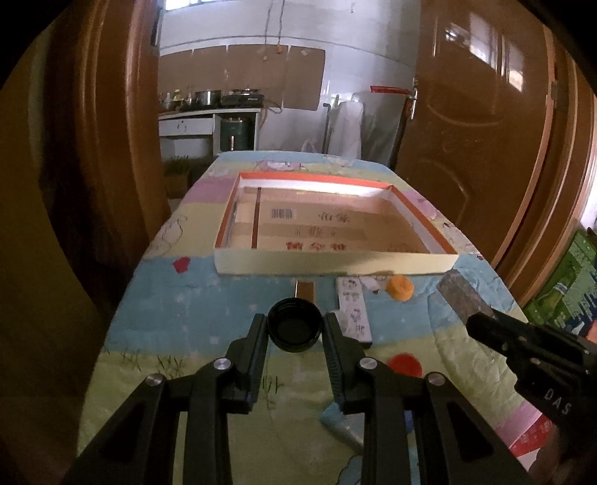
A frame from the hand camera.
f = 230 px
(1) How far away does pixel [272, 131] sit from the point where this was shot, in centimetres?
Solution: It's roughly 187.1 centimetres from the lens.
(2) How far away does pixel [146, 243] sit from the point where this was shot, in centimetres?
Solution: It's roughly 25.9 centimetres from the lens.
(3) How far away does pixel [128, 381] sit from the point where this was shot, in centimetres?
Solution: It's roughly 12.4 centimetres from the lens.
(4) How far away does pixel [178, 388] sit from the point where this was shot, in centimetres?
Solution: It's roughly 6.7 centimetres from the lens.
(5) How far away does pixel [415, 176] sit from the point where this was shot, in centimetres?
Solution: It's roughly 96.1 centimetres from the lens.
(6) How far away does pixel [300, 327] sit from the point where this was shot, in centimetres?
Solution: It's roughly 12.4 centimetres from the lens.
